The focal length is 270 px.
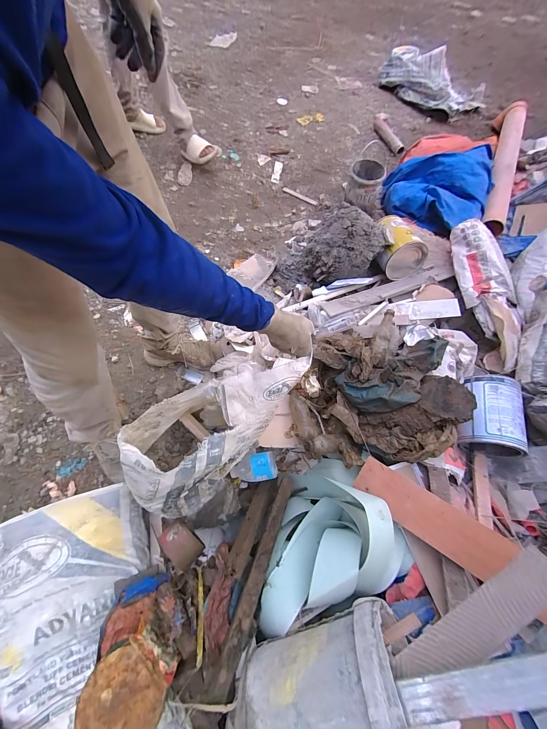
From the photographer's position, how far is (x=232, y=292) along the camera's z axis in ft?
1.374

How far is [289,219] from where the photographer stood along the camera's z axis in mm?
1448

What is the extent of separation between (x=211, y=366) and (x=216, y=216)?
87.7 centimetres

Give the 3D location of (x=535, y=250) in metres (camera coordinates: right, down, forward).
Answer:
(0.996, -0.433, 1.047)

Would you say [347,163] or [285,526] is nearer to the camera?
[285,526]

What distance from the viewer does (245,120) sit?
1.769 m

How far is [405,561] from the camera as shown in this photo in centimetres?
68.3

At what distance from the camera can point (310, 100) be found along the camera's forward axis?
1.878 m

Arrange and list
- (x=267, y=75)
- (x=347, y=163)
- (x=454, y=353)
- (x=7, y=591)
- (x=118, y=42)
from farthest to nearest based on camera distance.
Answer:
(x=267, y=75)
(x=347, y=163)
(x=454, y=353)
(x=7, y=591)
(x=118, y=42)

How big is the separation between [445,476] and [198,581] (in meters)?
0.690

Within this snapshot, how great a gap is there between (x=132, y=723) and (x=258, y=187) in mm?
1973

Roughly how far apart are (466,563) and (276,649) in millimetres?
453

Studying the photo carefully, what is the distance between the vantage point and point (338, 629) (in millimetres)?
566

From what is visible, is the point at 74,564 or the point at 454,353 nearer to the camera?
the point at 74,564

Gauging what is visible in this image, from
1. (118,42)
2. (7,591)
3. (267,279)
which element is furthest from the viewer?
(267,279)

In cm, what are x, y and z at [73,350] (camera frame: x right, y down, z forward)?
(-36.0, -2.6, 49.5)

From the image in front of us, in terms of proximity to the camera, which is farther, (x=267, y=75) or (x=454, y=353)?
(x=267, y=75)

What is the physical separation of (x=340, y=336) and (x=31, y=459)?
1.120 metres

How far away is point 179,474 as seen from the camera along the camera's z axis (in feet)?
1.757

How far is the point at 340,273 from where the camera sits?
111.1 centimetres

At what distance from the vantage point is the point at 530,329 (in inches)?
34.75

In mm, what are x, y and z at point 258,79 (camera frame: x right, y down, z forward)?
(-108, -2002, 1931)

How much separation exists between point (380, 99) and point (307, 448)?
2.494 metres
